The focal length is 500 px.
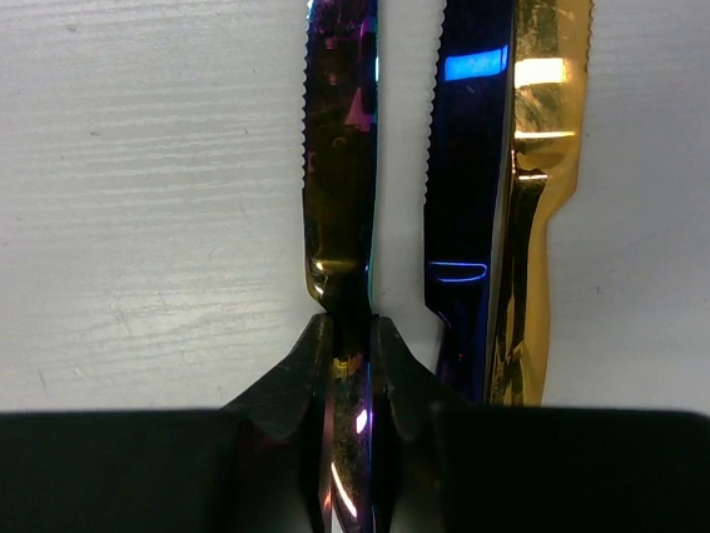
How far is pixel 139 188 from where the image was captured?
0.134 meters

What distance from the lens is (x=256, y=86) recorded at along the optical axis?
0.124m

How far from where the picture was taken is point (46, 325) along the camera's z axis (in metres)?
0.151

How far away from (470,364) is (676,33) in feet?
0.336

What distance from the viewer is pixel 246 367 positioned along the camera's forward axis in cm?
15.6

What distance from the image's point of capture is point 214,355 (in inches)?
6.06

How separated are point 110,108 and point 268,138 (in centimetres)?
4.2

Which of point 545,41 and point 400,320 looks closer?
point 545,41

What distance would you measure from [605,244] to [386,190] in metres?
0.064

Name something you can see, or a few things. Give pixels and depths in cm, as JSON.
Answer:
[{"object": "purple knife", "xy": [342, 148], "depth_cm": 12.6}, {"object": "blue knife", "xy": [470, 148], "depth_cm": 12.7}]

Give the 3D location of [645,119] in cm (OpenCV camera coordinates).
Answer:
(7.5, -3.8, 12.7)

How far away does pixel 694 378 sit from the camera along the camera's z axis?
15.6cm

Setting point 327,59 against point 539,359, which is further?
point 539,359

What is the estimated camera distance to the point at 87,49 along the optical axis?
121 millimetres

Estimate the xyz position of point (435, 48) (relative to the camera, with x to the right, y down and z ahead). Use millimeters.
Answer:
(20, -54, 121)

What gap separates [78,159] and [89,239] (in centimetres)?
2.3

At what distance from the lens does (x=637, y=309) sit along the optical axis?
14.7 cm
